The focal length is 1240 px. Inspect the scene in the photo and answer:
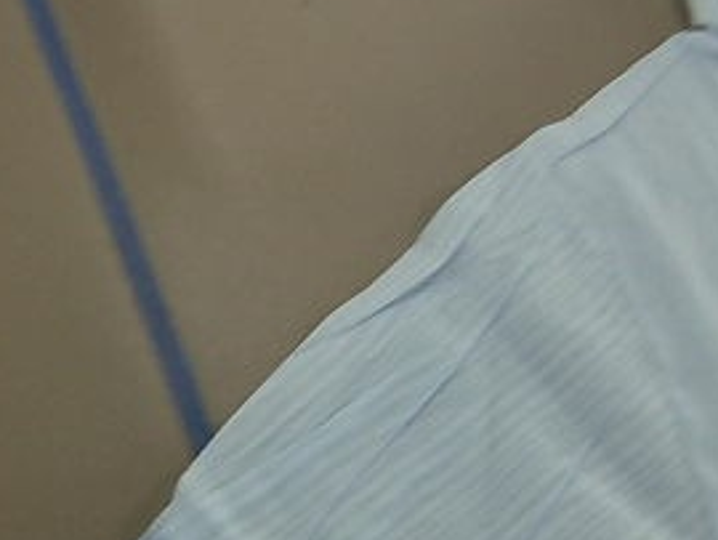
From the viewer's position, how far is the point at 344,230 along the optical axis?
1.530 ft

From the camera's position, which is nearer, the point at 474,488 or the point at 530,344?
the point at 474,488

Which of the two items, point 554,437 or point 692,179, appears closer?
point 554,437

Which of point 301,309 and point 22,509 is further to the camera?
point 301,309

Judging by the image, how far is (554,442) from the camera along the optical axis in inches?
17.15

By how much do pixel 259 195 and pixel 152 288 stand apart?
6.5cm

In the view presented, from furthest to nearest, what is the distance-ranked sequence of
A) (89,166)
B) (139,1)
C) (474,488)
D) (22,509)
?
(139,1) > (89,166) > (474,488) > (22,509)

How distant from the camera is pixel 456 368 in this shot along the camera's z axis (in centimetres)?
44.0

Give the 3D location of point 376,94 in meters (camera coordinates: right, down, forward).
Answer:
(0.007, -0.073, 0.524)

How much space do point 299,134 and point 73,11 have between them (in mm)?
104

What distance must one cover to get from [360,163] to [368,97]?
0.04m

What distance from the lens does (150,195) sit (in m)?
0.44

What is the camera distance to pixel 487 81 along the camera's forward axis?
55.5 centimetres

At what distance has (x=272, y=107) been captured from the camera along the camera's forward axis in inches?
19.52

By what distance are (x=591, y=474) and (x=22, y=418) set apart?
0.19m

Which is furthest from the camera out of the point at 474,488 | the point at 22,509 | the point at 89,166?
the point at 89,166

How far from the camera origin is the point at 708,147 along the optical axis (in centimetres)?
57.6

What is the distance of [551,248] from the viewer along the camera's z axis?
0.50 meters

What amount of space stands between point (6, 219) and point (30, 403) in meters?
0.07

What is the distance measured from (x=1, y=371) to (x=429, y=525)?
0.471 feet

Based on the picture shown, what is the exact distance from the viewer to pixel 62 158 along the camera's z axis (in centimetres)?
44.1

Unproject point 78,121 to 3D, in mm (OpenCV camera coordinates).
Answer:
(-104, -56, 455)

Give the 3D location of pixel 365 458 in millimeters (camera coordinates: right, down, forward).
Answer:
(2, 61, 403)
